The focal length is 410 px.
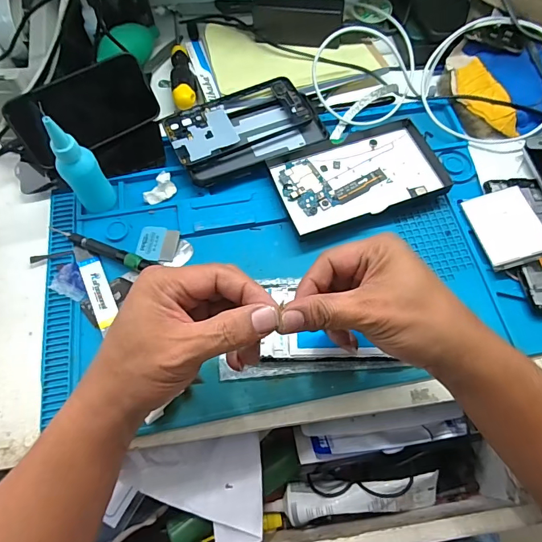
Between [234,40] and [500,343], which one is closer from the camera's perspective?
[500,343]

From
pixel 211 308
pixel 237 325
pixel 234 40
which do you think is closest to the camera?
pixel 237 325

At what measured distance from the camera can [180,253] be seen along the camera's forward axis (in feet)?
1.381

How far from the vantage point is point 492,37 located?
0.496m

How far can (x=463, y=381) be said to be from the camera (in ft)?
0.919

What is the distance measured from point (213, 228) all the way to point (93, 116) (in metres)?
0.197

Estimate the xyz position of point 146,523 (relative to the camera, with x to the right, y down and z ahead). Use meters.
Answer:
(-0.119, 0.240, 0.391)

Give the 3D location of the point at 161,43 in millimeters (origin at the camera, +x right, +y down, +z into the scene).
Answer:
(-151, -313, 556)

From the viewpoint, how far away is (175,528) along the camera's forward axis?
37.7 centimetres

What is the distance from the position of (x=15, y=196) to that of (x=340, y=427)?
428mm

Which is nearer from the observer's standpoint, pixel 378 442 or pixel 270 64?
pixel 378 442

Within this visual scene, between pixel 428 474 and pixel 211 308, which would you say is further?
pixel 428 474

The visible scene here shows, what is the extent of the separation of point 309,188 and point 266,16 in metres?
0.253

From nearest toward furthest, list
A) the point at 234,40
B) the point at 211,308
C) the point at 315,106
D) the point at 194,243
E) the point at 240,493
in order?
the point at 211,308, the point at 240,493, the point at 194,243, the point at 315,106, the point at 234,40

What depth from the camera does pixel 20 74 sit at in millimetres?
415

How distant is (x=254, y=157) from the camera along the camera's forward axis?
0.456 meters

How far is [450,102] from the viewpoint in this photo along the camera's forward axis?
49.7 cm

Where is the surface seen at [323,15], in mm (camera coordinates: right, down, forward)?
(66, -324, 508)

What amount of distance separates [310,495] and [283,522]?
0.162 ft

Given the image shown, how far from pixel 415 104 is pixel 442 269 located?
21.5 centimetres

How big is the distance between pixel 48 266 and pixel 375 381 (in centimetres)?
34.1

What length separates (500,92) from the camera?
1.582 ft

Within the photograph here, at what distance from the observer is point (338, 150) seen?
461mm
